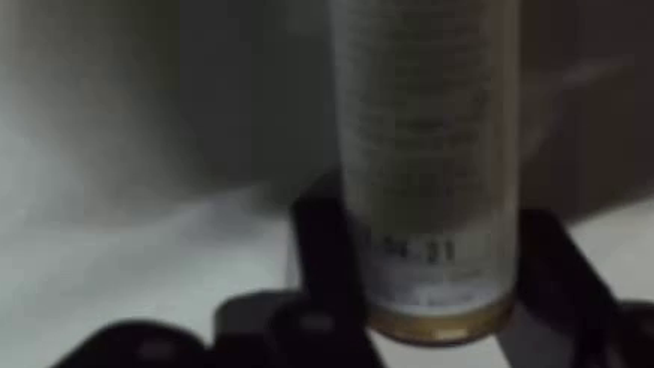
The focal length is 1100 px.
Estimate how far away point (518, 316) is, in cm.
16.3
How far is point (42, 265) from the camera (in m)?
0.169
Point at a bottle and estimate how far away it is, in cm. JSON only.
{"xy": [421, 90], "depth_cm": 13.5}
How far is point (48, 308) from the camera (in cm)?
17.3
